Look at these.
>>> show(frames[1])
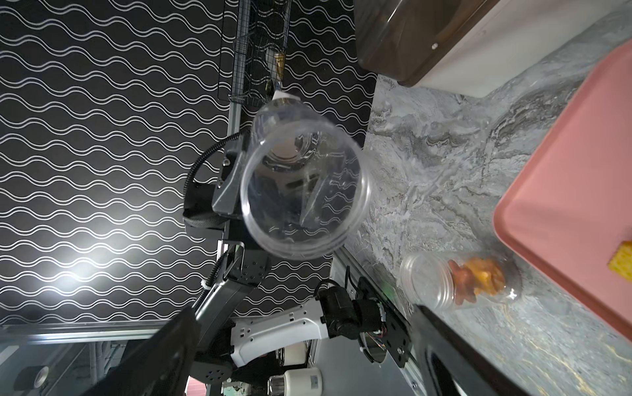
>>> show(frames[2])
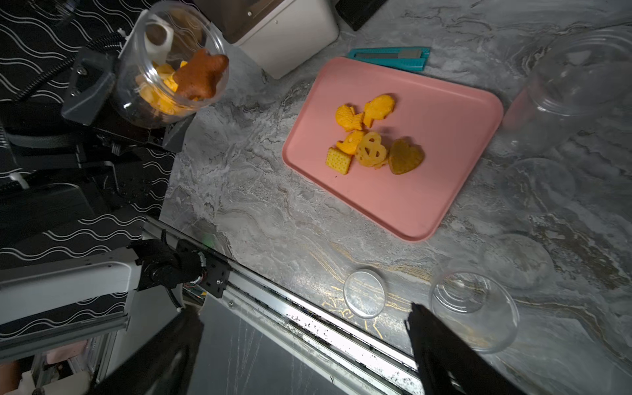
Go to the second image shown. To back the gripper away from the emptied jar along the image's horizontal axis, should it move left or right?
Right.
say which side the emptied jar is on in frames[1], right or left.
Right.
